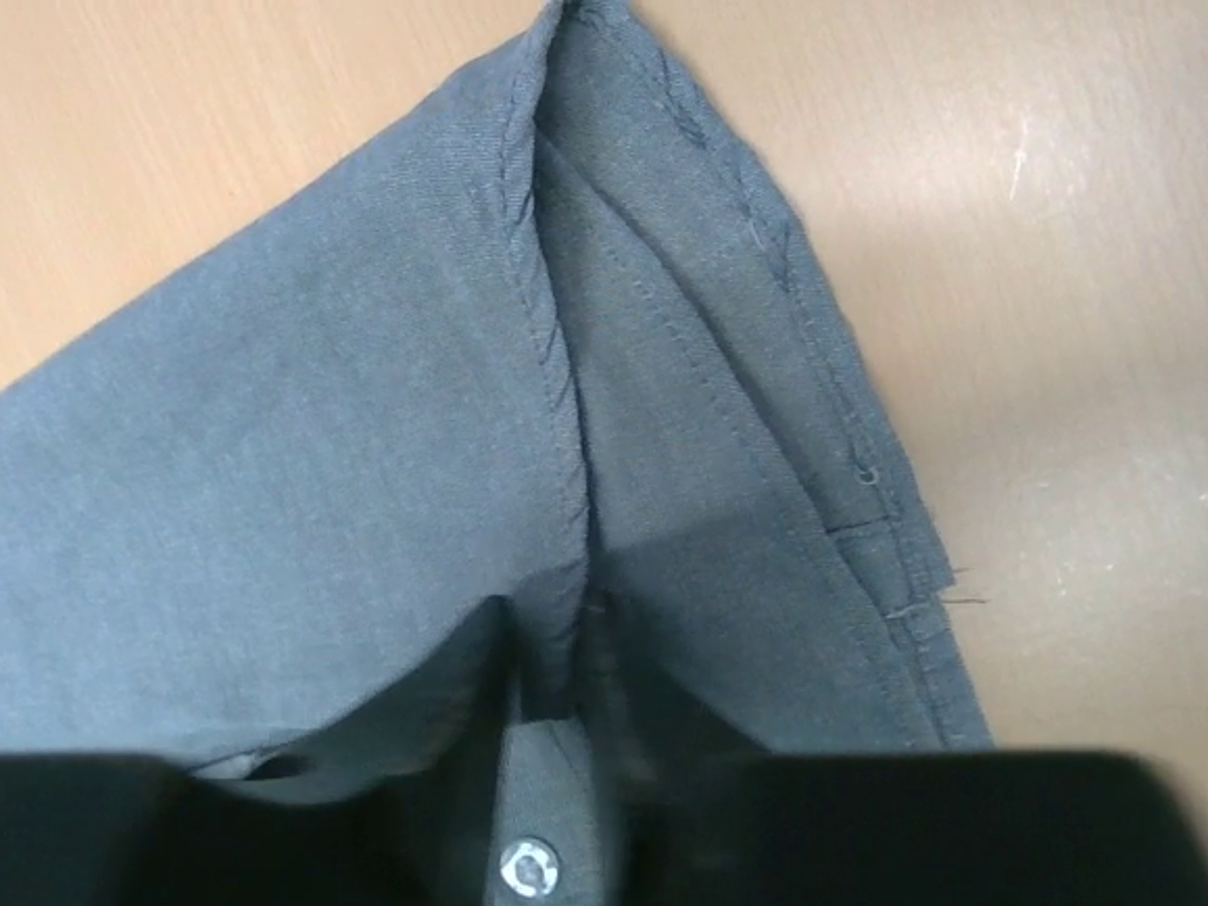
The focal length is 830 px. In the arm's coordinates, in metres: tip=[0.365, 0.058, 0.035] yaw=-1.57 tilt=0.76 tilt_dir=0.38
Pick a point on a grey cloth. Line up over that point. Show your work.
Grey cloth: pixel (533, 355)
Going straight down, the gripper lands at: (546, 613)
Offset right in the picture ≈ -0.001 m
Offset up in the picture ≈ 0.045 m
Picture right, in the arm's axes = (cos(yaw), sin(yaw)) = (cos(-1.57), sin(-1.57)) = (0.001, -1.000)
Picture up, in the arm's axes = (-sin(yaw), cos(yaw)) = (1.000, 0.001)
Move = offset right × picture right + offset up × picture up = -0.001 × (0.001, -1.000) + 0.045 × (1.000, 0.001) = (0.045, 0.001) m
Goal = tip + move = (0.365, 0.058) + (0.045, 0.001) = (0.410, 0.059) m
Length of the move = √(0.045² + 0.001²) = 0.045 m
Already lined up (within 0.02 m)? 0.045 ≥ 0.02, so no
